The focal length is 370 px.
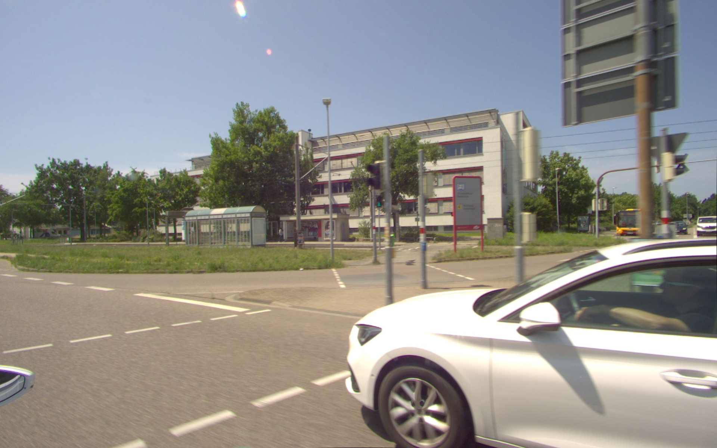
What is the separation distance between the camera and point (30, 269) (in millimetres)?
18208

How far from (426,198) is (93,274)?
14.2 meters

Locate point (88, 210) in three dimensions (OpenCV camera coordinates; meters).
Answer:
(-44.98, -3.30, 60.91)

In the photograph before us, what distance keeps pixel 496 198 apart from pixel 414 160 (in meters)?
13.0

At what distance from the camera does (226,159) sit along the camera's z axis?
40.0 m

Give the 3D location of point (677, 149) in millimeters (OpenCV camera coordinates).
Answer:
(7248, -1788, 8340)

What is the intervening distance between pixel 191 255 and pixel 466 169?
3194 cm

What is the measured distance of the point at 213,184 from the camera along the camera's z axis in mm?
42741

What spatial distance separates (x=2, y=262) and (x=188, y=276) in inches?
702

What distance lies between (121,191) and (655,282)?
2464 inches

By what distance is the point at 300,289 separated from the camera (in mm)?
9667

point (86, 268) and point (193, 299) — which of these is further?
point (86, 268)

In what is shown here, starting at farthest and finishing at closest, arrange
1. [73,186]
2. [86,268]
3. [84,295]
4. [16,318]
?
[73,186], [86,268], [84,295], [16,318]

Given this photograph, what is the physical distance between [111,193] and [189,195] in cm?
1815

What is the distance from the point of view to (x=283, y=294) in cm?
901

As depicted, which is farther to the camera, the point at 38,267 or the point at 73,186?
the point at 73,186

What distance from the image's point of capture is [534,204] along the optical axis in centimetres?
3981

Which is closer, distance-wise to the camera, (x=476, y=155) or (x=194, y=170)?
(x=476, y=155)

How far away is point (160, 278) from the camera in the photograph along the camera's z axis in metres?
13.6

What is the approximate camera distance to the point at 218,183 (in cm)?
4796

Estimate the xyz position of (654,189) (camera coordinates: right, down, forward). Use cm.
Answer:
(560, -75, 694)

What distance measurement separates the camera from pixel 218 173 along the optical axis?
134 ft

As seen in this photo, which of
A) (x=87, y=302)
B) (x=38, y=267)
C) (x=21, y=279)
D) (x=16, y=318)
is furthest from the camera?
(x=38, y=267)
